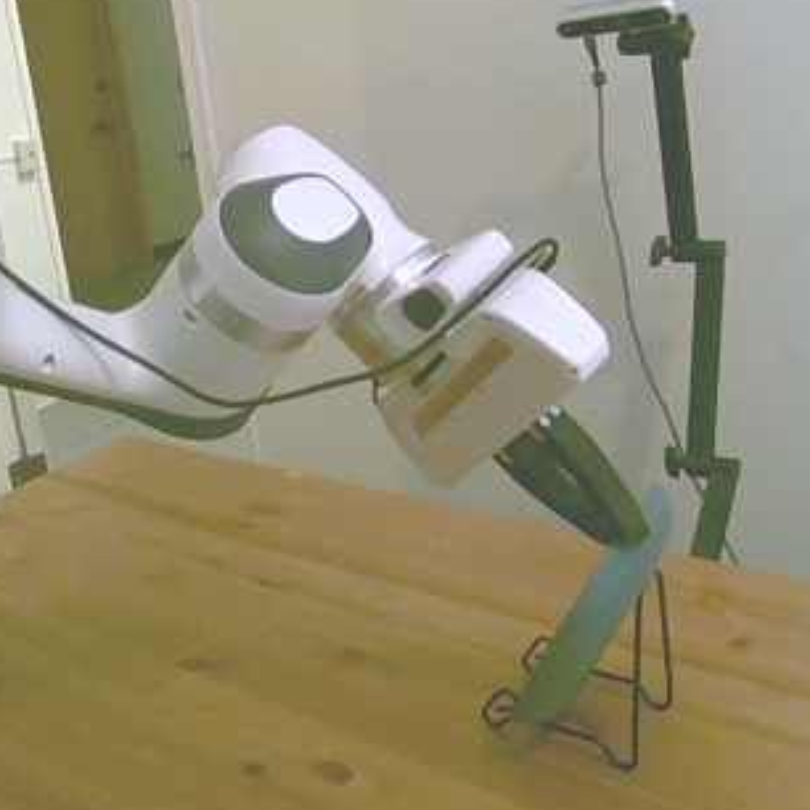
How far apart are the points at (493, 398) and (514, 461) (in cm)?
5.8
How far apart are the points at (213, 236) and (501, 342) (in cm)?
18.0
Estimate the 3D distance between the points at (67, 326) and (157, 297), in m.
0.057
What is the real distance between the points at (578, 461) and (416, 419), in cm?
11.9
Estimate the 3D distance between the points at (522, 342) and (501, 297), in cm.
2.9
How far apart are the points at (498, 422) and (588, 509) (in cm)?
8.1
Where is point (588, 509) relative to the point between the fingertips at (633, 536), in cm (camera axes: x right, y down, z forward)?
-2.6, -1.5, 0.6
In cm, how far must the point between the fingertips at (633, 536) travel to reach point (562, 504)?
4.6
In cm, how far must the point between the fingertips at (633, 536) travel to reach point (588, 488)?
4.7
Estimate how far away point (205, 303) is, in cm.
59.0
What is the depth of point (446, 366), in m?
0.654
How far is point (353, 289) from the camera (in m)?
0.642
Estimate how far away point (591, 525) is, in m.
0.651
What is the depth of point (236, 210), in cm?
57.8
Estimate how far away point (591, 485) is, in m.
0.633
